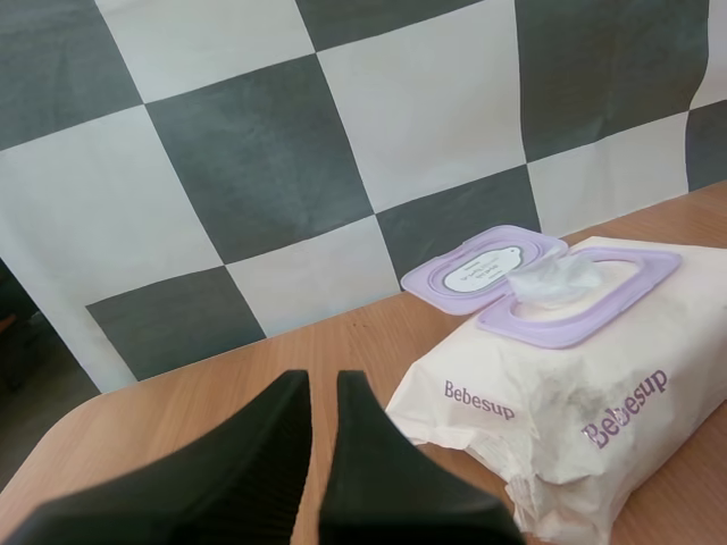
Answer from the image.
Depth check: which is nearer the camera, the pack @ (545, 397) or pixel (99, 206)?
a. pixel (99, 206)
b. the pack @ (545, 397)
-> b
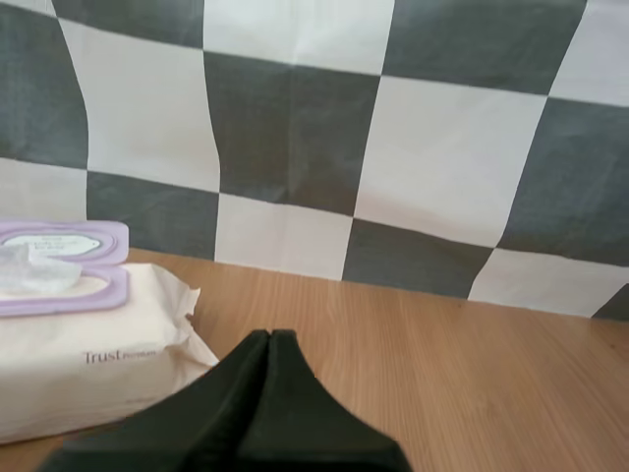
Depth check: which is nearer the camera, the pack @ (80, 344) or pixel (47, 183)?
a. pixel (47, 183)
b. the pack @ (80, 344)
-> b
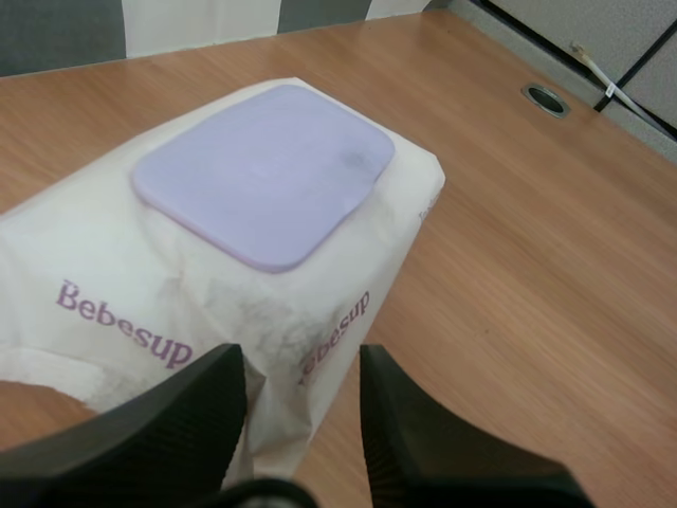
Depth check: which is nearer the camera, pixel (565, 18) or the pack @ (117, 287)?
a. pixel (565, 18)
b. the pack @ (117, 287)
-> b
